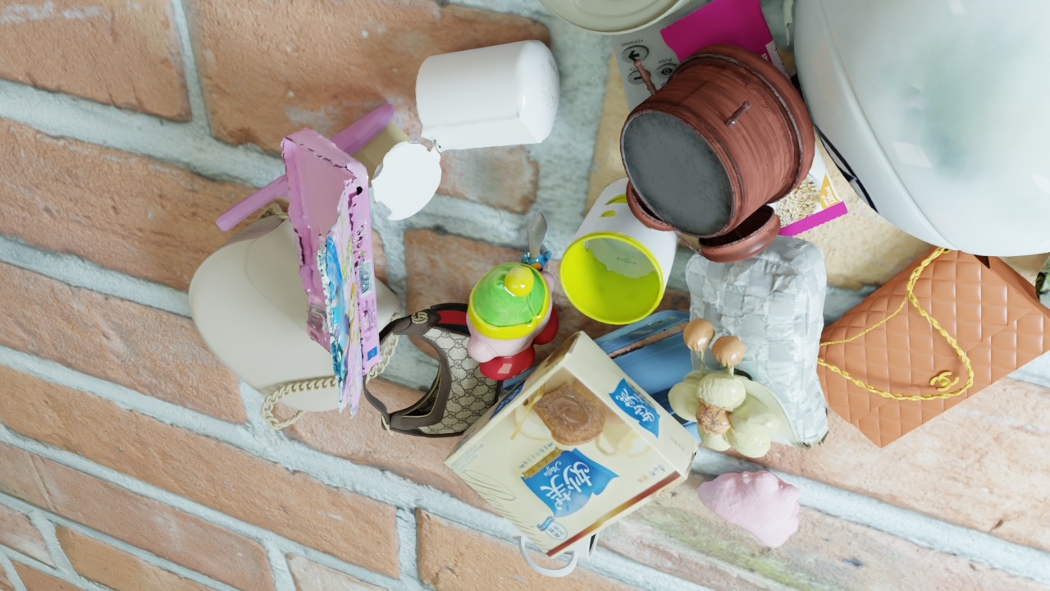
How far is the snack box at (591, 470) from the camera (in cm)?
72.0
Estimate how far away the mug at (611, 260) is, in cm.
61.5
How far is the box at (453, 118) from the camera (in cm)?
59.4
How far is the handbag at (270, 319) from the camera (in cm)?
80.9
